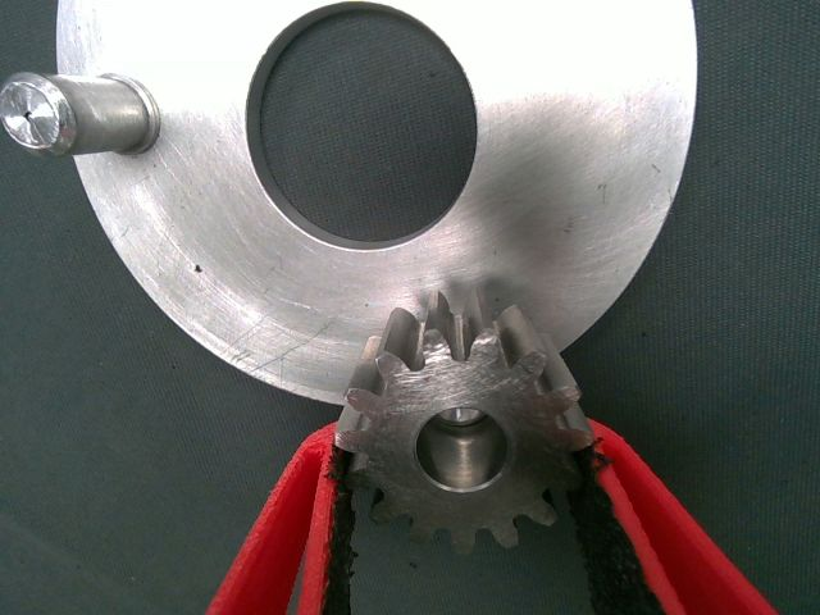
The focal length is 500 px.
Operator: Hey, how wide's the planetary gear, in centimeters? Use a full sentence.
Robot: The planetary gear has a width of 3.7 centimetres.
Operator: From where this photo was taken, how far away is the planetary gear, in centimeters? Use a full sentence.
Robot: The camera depth at the planetary gear is 8.6 centimetres.
